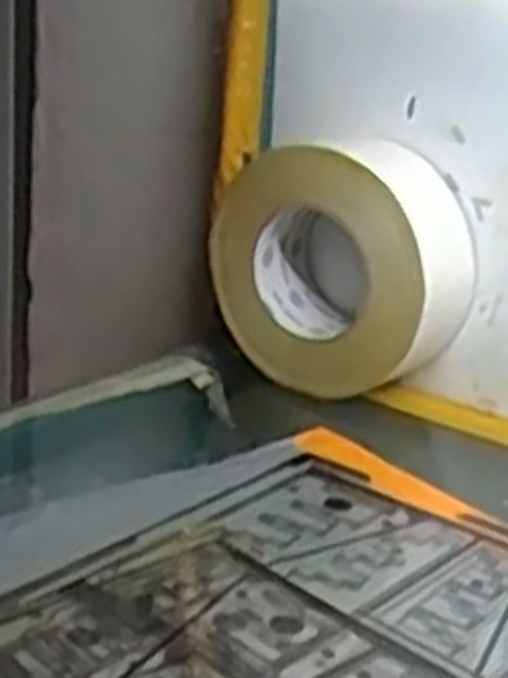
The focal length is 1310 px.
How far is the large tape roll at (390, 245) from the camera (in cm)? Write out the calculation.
Endpoints: (209, 267), (475, 267)
Actual span ≈ 15.0 cm
Span in the image = 475 - 209 = 266 px
Depth = focal length * actual span / span in the image = 1310 * 15.0 / 266 = 73.9 cm
